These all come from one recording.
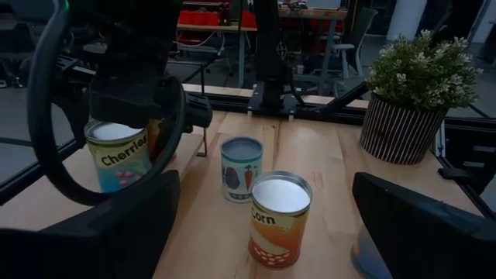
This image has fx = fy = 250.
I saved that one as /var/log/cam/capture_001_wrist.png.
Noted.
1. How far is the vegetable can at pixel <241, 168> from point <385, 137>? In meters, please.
0.318
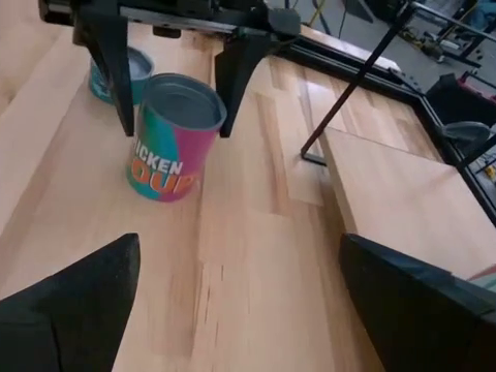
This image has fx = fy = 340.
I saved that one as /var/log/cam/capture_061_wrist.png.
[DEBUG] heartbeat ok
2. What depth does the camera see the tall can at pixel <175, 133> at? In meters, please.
0.232
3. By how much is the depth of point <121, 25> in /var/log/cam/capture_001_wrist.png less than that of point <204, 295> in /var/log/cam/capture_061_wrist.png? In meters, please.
0.038
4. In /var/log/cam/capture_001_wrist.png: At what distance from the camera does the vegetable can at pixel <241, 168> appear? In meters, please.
0.362
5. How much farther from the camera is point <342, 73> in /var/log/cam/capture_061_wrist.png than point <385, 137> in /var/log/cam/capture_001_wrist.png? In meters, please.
0.096
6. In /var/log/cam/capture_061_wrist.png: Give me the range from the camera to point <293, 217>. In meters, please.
0.335
